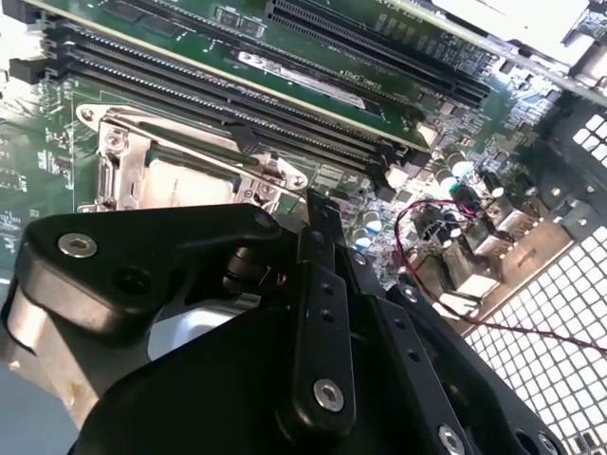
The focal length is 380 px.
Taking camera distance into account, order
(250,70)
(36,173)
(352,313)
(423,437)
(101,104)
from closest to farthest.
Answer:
(423,437) → (352,313) → (250,70) → (101,104) → (36,173)

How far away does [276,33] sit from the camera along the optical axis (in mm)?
137

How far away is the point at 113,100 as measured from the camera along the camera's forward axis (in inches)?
5.99

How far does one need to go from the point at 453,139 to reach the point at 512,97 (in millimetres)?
28

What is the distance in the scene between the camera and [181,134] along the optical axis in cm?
16.2

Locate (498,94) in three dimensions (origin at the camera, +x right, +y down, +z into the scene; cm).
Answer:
(8.1, -5.5, 15.4)

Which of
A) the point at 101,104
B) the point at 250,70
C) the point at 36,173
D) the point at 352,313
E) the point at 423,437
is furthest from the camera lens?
the point at 36,173

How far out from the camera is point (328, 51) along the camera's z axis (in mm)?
142

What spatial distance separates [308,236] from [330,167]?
65mm

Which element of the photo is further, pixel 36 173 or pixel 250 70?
pixel 36 173

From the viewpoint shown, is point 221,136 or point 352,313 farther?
point 221,136

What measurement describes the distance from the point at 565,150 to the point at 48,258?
185 mm

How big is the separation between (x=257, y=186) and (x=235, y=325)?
10.6cm

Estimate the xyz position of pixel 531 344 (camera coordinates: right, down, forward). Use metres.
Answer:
(0.105, 0.054, 0.171)

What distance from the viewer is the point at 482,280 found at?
0.190 metres

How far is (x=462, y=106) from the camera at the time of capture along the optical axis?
0.157 metres

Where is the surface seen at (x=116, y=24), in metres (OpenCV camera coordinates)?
(-0.055, -0.060, 0.110)

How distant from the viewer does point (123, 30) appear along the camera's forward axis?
0.356 feet

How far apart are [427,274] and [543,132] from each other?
0.303 ft

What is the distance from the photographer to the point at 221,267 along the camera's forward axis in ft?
0.337

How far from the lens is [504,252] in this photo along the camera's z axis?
0.196 meters

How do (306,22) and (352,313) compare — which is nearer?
(352,313)

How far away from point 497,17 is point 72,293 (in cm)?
9.4
